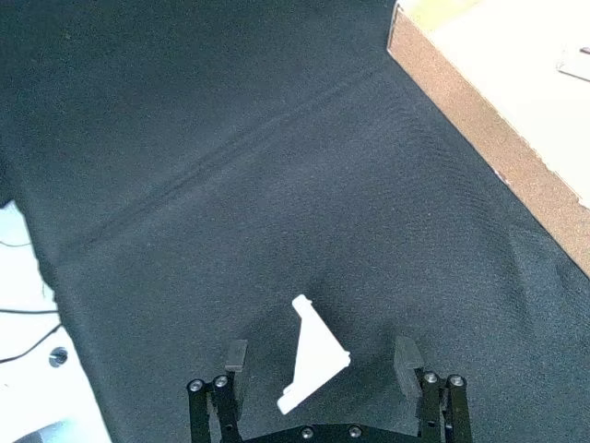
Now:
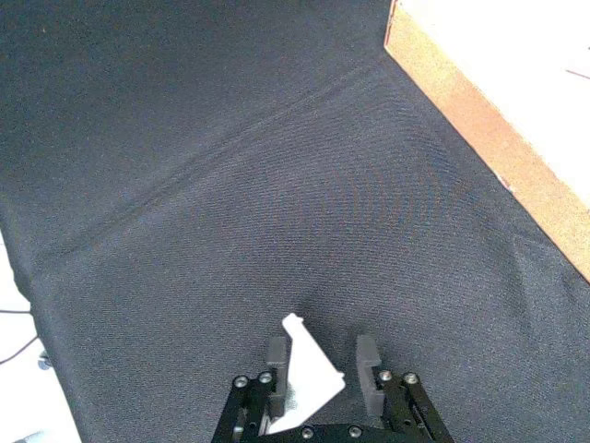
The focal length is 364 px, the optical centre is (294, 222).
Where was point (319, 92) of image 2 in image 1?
[325, 93]
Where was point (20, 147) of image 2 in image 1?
[44, 144]
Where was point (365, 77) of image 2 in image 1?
[369, 78]
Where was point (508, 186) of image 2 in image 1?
[504, 179]
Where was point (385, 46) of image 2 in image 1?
[388, 49]
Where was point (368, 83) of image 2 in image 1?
[371, 84]
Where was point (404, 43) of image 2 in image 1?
[405, 47]
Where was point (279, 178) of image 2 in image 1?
[288, 173]
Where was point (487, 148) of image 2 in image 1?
[484, 143]
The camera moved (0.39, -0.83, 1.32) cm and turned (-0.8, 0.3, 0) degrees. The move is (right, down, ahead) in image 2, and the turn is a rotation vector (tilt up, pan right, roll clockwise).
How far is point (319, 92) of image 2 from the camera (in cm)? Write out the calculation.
In image 1: (325, 93)
Lens distortion: small
Without the rotation = (325, 93) rotated by (0.8, -0.3, 0) degrees = (323, 87)
Parallax in y = 87 - 92 = -5 px, too small to triangulate
Depth by eye: about 23.5 cm
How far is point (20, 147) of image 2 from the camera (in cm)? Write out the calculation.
In image 1: (44, 144)
Lens distortion: small
Without the rotation = (44, 144) rotated by (0.8, -0.3, 0) degrees = (40, 138)
Parallax in x = 40 - 20 = 20 px
Pixels from centre = 40 - 294 = -254 px
Depth = (focal length * move right - pixels from centre * move ahead) / parallax = (364 * 0.39 - (-254) * 1.32) / 20 = (141.96 - (-335.28)) / 20 = 477.24 / 20 = 23.9 cm
